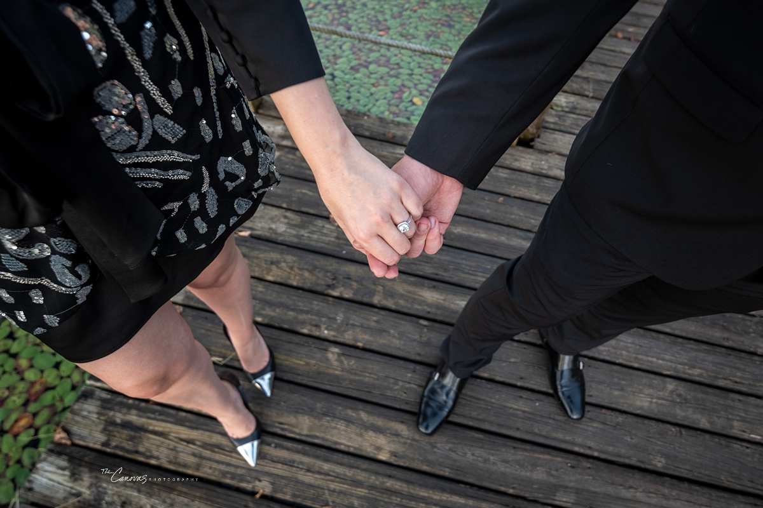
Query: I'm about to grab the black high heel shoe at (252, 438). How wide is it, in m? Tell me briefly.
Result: About 0.08 metres across.
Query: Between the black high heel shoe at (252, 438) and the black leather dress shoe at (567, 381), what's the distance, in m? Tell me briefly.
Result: Around 0.77 metres, point to point.
